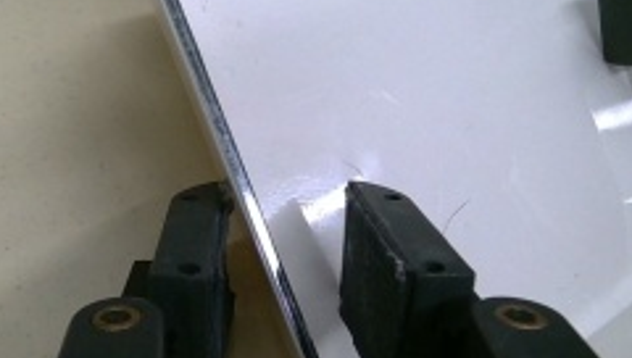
Q: Work out how far pixel (480, 93) is from the camera's viewpoint. Report lengths in inches.
A: 5.7 in
Q: At what distance from the camera does pixel (591, 225) appear? Report lengths in inches.
A: 6.1 in
Q: Is pixel (596, 188) at a shallower depth than pixel (148, 169)?
A: Nope
Q: What's the depth to pixel (193, 335)? Report lengths in inches.
A: 2.8 in
Q: From this vantage point, how far off is pixel (464, 317)? Report lengths in inches.
A: 2.9 in
Q: the depth at pixel (322, 1)? Report lengths in inches.
A: 4.9 in
Q: how far away is pixel (464, 317) from pixel (148, 169)
Report lengths in inches.
A: 2.8 in
